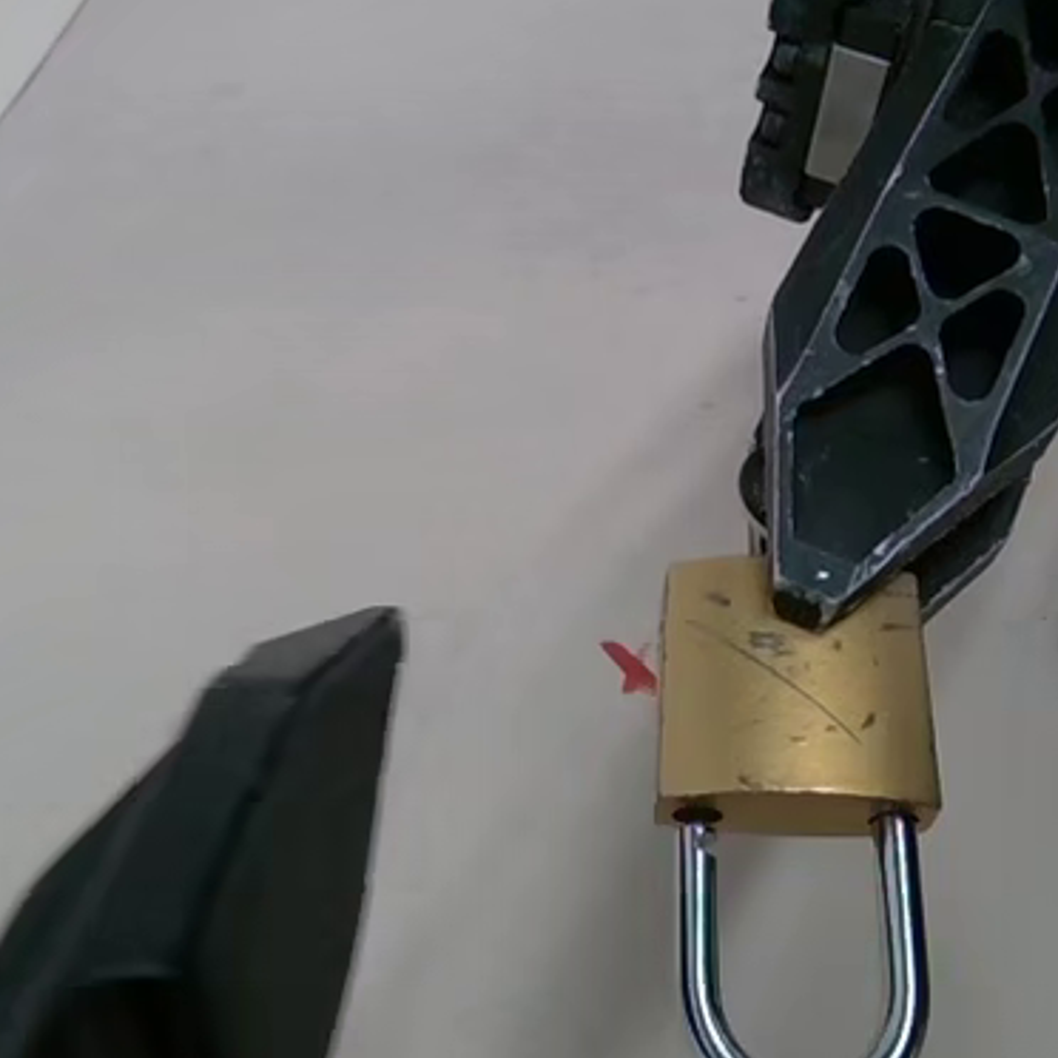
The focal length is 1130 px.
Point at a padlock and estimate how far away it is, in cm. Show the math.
Location: (797, 732)
Opposite edges: (677, 838), (913, 842)
Apparent size = √((913 − 677)² + (842 − 838)²) = 236 px
Actual size ≈ 2.1 cm
Distance = focal length × actual size / apparent size = 1130 × 2.1 / 236 = 10.1 cm
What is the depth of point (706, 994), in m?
0.094
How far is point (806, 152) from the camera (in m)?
0.129
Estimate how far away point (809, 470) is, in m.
0.100
